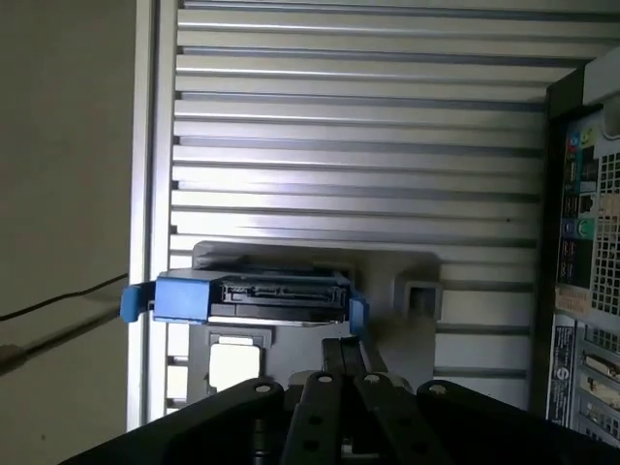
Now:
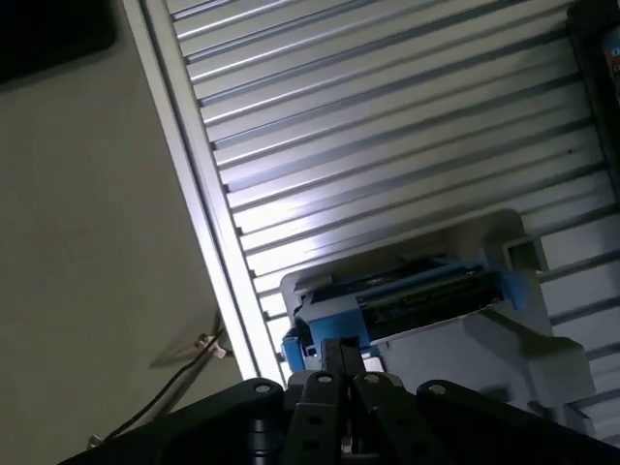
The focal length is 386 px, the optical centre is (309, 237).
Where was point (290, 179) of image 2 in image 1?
[240, 153]
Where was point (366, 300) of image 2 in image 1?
[226, 278]
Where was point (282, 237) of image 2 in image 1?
[213, 205]
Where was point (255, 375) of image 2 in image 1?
[139, 326]
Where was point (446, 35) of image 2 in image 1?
[433, 70]
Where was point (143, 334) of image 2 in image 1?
[87, 265]
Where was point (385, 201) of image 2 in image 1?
[322, 205]
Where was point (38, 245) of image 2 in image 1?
[14, 143]
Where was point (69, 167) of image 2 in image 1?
[72, 78]
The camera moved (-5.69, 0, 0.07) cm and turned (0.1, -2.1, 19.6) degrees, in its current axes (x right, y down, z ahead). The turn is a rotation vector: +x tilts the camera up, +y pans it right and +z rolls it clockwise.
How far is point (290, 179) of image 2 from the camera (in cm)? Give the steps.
In image 1: (240, 153)
Lens distortion: small
With the camera's turn undone = (240, 153) rotated by (-0.1, 2.1, -19.6) degrees = (230, 180)
Parallax in x = 230 - 290 = -60 px
Pixels from centre = 230 - 309 = -79 px
Depth = (focal length * move right - pixels from centre * move ahead) / parallax = (386 * (-5.69) - (-79) * 0.07) / (-60) = (-2196.34 - (-5.53)) / (-60) = -2190.81 / (-60) = 36.5 cm
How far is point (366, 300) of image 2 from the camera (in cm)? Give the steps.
In image 1: (226, 278)
Lens distortion: small
With the camera's turn undone = (226, 278) rotated by (-0.1, 2.1, -19.6) degrees = (259, 301)
Parallax in x = 259 - 366 = -107 px
Pixels from centre = 259 - 309 = -50 px
Depth = (focal length * move right - pixels from centre * move ahead) / parallax = (386 * (-5.69) - (-50) * 0.07) / (-107) = (-2196.34 - (-3.5)) / (-107) = -2192.84 / (-107) = 20.5 cm
